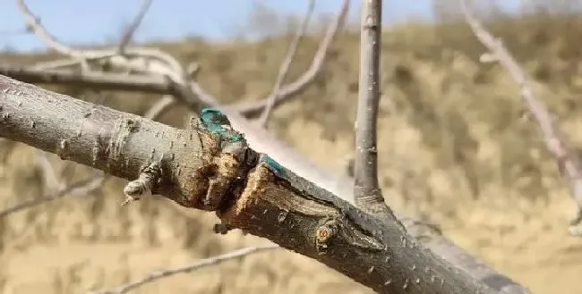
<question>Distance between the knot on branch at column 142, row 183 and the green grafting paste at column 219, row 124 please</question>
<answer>approx. 0.033 metres</answer>
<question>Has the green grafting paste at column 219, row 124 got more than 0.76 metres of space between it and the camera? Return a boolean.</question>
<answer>false</answer>
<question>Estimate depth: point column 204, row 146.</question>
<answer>approx. 0.351 metres</answer>
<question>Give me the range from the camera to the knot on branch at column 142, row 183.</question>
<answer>approx. 0.341 metres</answer>
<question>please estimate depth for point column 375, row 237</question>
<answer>approx. 0.384 metres</answer>
